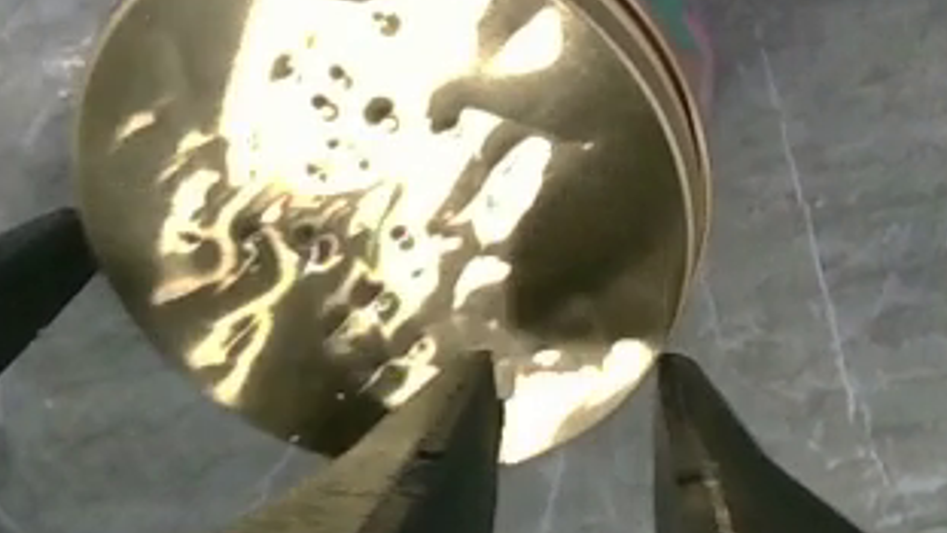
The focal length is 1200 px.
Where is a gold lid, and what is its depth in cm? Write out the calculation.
Location: (385, 144)
Edge pixels: (118, 8), (661, 340)
Span in pixels = √((661 − 118)² + (340 − 8)²) = 636 px
Real span ≈ 7.8 cm
Depth = focal length × real span / span in pixels = 1200 × 7.8 / 636 = 14.7 cm
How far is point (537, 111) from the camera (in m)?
0.14
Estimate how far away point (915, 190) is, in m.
0.22
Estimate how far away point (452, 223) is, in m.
0.15
